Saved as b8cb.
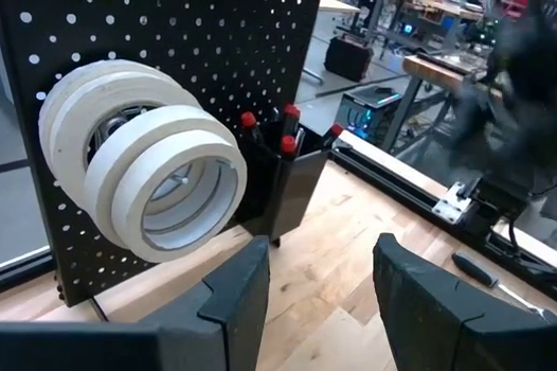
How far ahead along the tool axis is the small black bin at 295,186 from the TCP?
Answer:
Ignoring sideways offset, the small black bin at 295,186 is ahead of the fingertips along the gripper's axis by 28.4 cm.
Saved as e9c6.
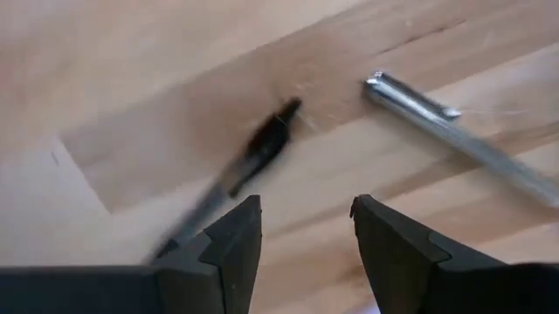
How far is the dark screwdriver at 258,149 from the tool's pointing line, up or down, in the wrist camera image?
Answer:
Viewed through the wrist-mounted camera, the dark screwdriver at 258,149 is displaced vertically from the gripper's boresight by 1.3 cm up.
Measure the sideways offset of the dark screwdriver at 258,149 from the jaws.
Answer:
The horizontal offset in the image from the tool tip to the dark screwdriver at 258,149 is 2.3 cm to the left.
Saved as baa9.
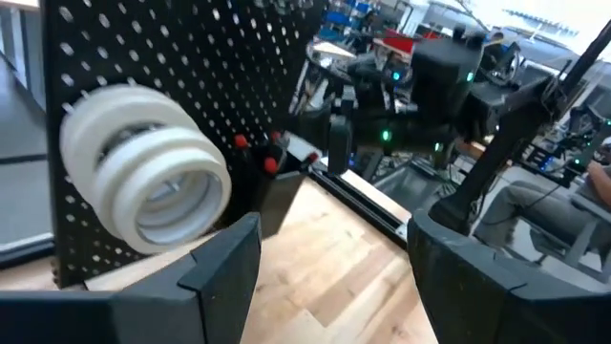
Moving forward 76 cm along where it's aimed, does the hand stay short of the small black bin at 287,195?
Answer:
No.
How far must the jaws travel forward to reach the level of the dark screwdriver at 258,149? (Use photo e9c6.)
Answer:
In the gripper's forward direction, the gap from the tips to the dark screwdriver at 258,149 measures 2.8 cm.
